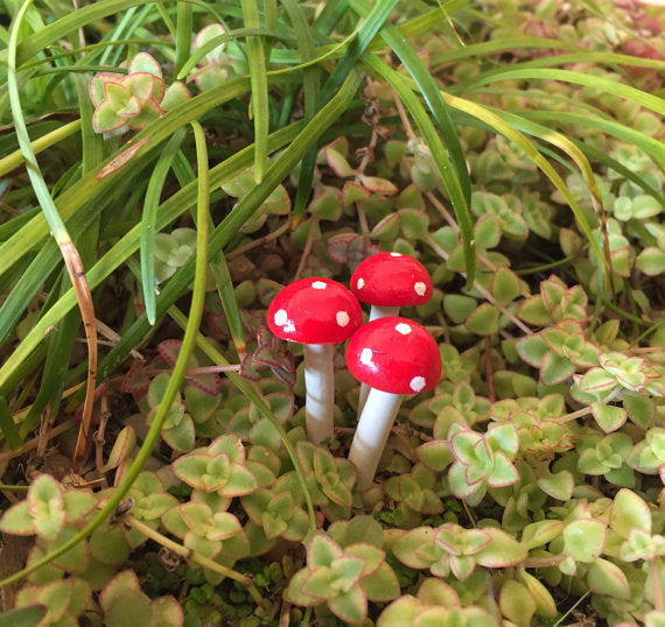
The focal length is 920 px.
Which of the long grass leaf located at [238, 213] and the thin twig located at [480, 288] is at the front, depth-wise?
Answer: the long grass leaf
